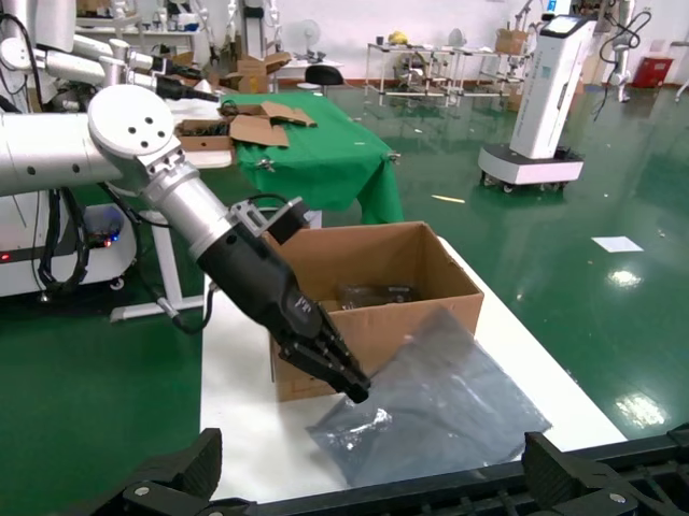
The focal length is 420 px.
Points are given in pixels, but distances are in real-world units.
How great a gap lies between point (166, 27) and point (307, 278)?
420.1 cm

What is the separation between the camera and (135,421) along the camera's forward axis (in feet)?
4.55

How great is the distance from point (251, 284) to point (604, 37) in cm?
346.7

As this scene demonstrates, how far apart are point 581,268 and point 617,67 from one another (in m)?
1.49

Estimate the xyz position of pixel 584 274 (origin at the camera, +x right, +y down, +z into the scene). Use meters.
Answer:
(1.298, 0.076, 2.292)

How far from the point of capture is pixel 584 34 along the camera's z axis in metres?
2.73

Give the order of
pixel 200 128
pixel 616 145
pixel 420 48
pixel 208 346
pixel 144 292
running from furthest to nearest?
pixel 420 48 > pixel 616 145 > pixel 144 292 > pixel 200 128 > pixel 208 346

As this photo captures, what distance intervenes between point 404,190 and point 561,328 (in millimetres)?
1586

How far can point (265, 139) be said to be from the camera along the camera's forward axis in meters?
1.60

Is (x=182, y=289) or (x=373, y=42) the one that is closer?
(x=182, y=289)

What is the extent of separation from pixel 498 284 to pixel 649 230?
4.672 ft

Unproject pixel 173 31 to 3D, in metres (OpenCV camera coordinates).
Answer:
(-1.637, -2.174, 3.957)

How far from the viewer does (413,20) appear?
5.42 metres

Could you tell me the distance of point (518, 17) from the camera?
531.0 cm

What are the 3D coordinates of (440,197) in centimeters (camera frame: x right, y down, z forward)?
(68.5, -46.4, 307.8)

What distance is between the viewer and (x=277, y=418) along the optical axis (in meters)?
0.60

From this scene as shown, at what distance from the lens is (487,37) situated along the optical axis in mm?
5570

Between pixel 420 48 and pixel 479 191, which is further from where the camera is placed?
pixel 420 48

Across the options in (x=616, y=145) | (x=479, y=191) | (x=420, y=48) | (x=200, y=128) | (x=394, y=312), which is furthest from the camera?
(x=420, y=48)

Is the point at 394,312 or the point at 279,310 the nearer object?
the point at 279,310

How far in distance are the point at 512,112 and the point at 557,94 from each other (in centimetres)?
268.3

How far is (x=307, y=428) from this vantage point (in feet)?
1.92

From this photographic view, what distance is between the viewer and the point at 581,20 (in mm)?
2709
